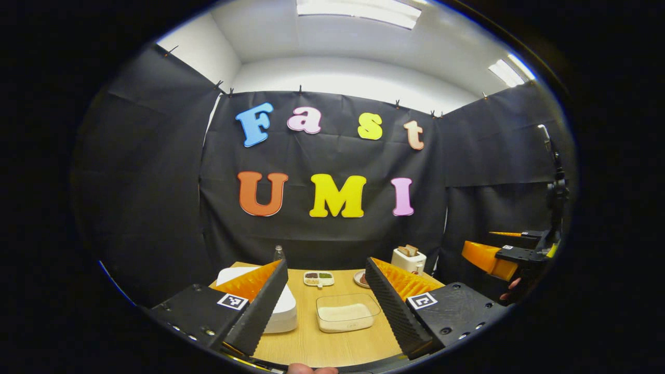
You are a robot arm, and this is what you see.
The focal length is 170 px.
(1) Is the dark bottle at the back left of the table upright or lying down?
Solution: Standing upright
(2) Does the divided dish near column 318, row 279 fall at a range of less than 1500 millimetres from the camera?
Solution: yes
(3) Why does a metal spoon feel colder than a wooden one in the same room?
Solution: Metal conducts heat away from your hand faster than wood does.
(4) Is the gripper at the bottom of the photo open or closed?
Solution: The gripper is open, with its two jaws spread apart.
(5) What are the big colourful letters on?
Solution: The colourful letters are on the black cloth hanging behind the table.
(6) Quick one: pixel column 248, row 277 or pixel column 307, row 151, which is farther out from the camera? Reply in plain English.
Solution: Looking at pixel column 307, row 151 and pixel column 248, row 277, the one further back is pixel column 307, row 151.
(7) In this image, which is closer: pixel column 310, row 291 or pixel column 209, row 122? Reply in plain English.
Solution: In the comparison between pixel column 310, row 291 and pixel column 209, row 122, the closer to the camera is pixel column 310, row 291.
